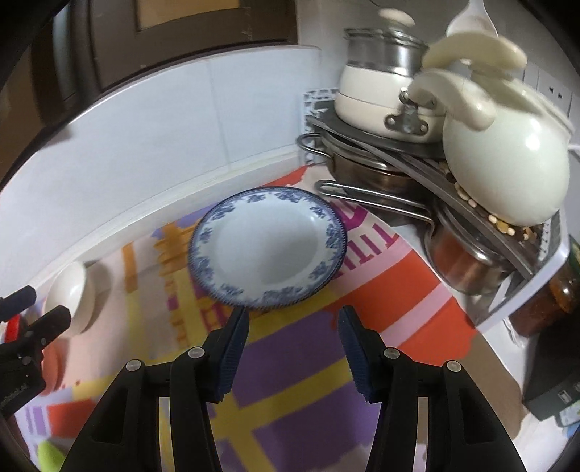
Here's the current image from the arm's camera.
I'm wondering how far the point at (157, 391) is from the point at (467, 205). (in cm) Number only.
25.0
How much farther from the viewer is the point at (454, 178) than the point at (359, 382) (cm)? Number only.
10.2
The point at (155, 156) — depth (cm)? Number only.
25.3
